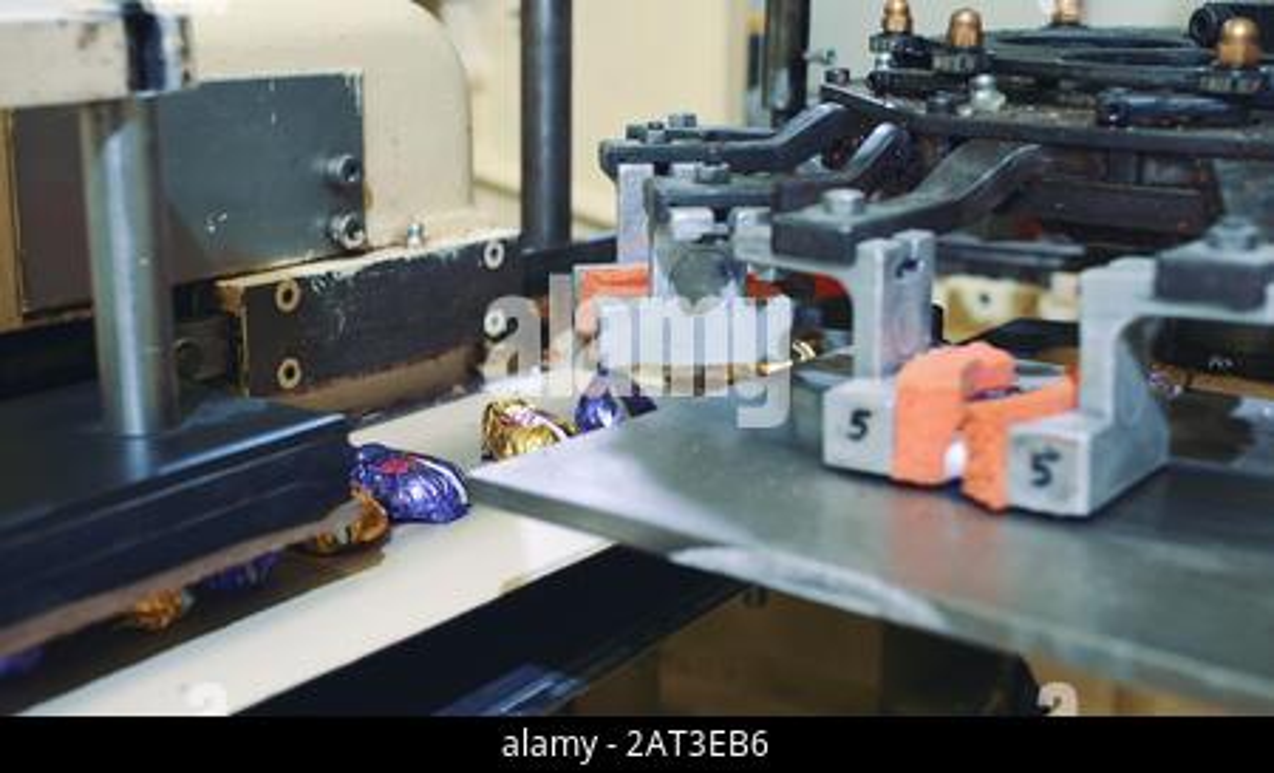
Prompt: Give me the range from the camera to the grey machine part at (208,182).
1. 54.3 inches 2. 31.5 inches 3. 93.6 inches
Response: 2

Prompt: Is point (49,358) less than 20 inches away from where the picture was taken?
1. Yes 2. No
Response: 2

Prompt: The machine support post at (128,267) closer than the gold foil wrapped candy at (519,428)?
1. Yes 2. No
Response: 1

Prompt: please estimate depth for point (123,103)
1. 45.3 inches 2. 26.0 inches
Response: 2

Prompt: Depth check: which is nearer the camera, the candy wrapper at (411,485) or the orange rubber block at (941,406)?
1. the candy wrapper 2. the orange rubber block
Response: 2

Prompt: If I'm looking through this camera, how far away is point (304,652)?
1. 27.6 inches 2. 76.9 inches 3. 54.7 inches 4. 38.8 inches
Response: 1

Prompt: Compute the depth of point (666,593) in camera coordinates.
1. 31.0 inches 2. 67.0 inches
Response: 1

